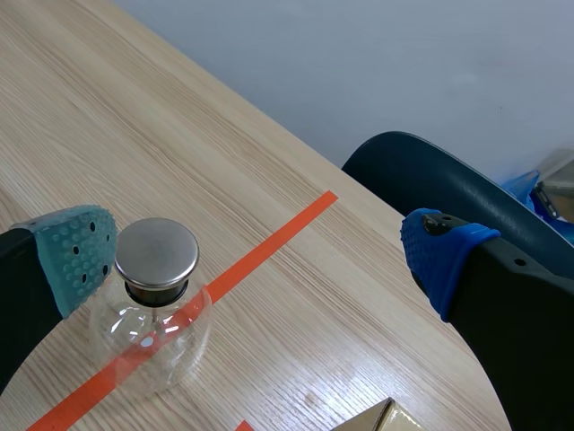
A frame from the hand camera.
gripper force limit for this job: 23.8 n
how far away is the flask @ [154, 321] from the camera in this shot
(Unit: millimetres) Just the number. 235
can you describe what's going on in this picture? a gripper with rubbery fingertips is open over a wooden table, with a round clear container near its left finger.
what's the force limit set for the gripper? the gripper force limit is 23.8 n.
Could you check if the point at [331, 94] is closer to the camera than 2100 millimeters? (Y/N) Y.
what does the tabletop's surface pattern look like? it has a light wood grain with fine streaks.
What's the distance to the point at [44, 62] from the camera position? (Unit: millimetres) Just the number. 529
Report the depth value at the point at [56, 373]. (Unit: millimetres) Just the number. 279
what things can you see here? glass jar, table, orange tape, chair, gripper fingers, box corner
